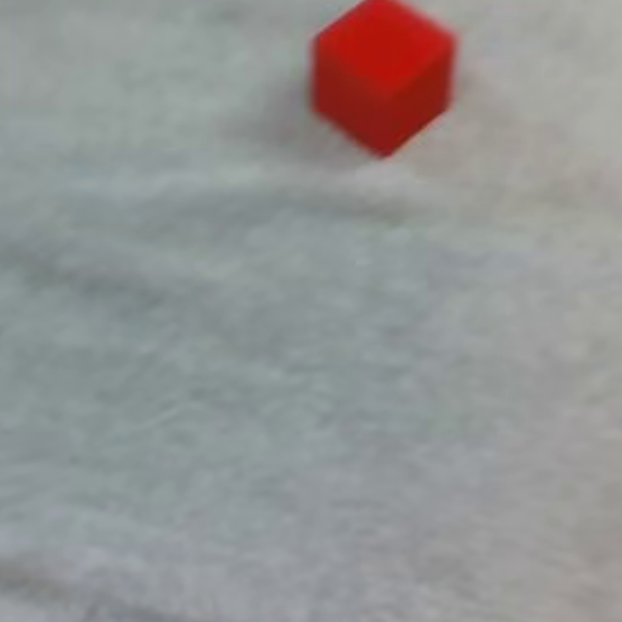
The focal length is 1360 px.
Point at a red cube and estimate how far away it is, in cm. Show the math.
Location: (383, 59)
Endpoints: (323, 30), (442, 114)
Size in the image = sqrt((442 - 323)**2 + (114 - 30)**2) = 146 px
Actual size ~ 5.8 cm
Depth = focal length * actual size / size in the image = 1360 * 5.8 / 146 = 54.0 cm
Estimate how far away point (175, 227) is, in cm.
50.2
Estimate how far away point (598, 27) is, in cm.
55.6
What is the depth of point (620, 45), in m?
0.549
